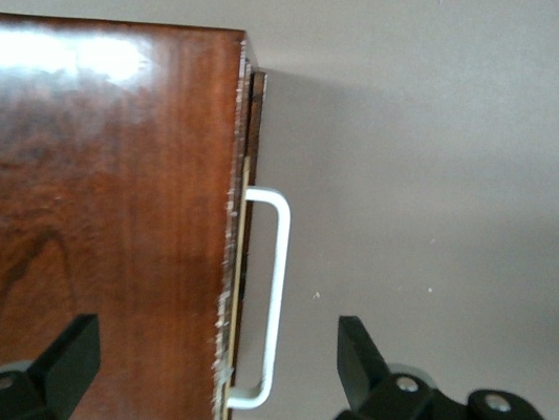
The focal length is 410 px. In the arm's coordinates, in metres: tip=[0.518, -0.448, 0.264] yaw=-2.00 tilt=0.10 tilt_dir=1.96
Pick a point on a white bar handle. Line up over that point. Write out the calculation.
White bar handle: pixel (236, 401)
Where the gripper would land: (232, 276)
Gap right in the image ≈ -0.004 m
Gap up in the image ≈ -0.103 m
Image right, in the arm's axes = (cos(yaw), sin(yaw)) = (cos(-2.00), sin(-2.00)) = (-0.416, -0.909)
Image up, in the arm's axes = (-sin(yaw), cos(yaw)) = (0.909, -0.416)
Move = gap right × image right + gap up × image up = -0.004 × (-0.416, -0.909) + (-0.103) × (0.909, -0.416) = (-0.092, 0.046) m
New position = tip + move = (0.518, -0.448) + (-0.092, 0.046) = (0.426, -0.402) m
Length of the move = √((-0.092)² + 0.046²) = 0.103 m
Already lined up (within 0.02 m)? 0.103 ≥ 0.02, so no
